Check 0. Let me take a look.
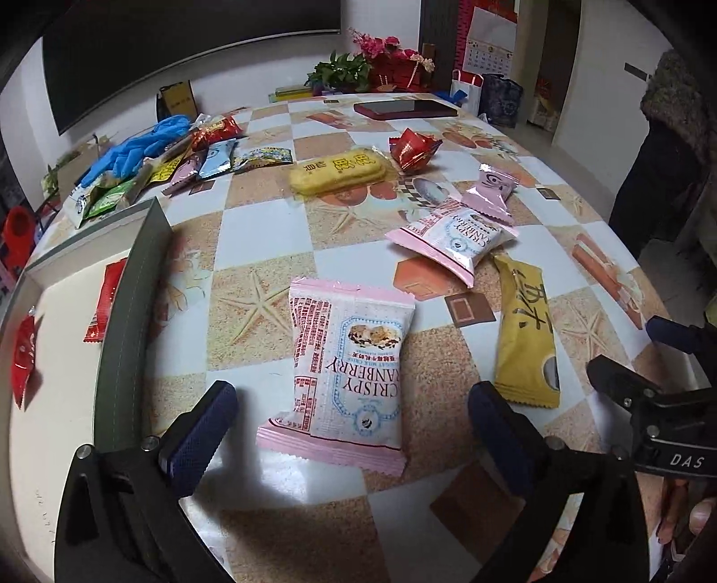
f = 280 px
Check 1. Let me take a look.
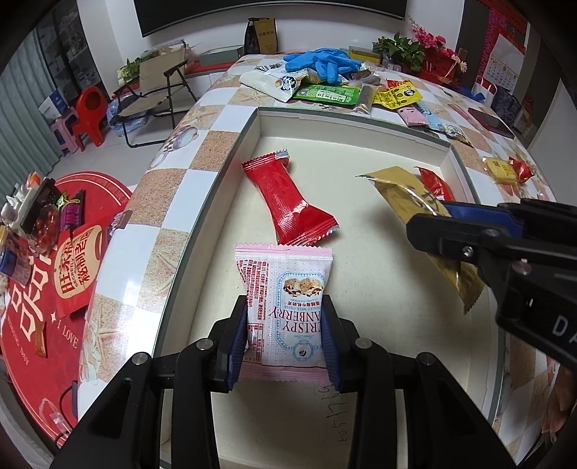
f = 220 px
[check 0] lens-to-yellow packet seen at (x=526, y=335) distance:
114 mm
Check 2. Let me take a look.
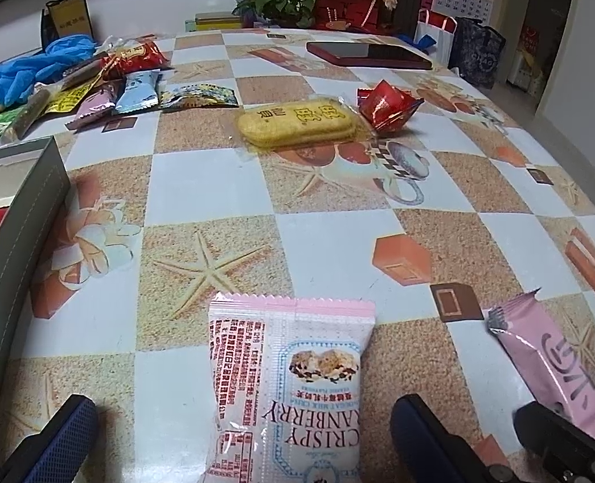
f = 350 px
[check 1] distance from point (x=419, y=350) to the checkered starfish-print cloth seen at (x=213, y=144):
253 mm
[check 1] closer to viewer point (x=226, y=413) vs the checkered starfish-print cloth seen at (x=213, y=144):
point (x=226, y=413)
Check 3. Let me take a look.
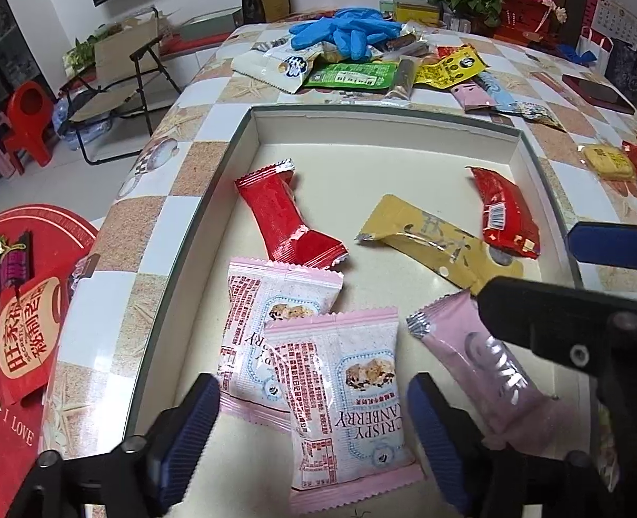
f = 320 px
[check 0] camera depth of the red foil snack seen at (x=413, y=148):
199 mm
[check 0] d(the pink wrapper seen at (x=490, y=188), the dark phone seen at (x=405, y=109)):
248 mm
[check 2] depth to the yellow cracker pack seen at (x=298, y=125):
210 mm
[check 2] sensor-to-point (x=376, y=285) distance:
147 mm
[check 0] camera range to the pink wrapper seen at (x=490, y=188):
174 mm
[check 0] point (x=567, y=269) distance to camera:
156 mm
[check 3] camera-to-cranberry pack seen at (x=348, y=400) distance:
119 mm
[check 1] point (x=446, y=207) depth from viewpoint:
97 mm
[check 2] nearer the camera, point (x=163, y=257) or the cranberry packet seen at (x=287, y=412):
the cranberry packet seen at (x=287, y=412)
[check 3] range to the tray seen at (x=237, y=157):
208 mm
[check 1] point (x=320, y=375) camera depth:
97 mm
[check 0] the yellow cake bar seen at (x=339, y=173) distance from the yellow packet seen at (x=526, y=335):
165 mm
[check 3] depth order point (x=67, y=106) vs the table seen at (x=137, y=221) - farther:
point (x=67, y=106)
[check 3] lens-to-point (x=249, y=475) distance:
120 mm
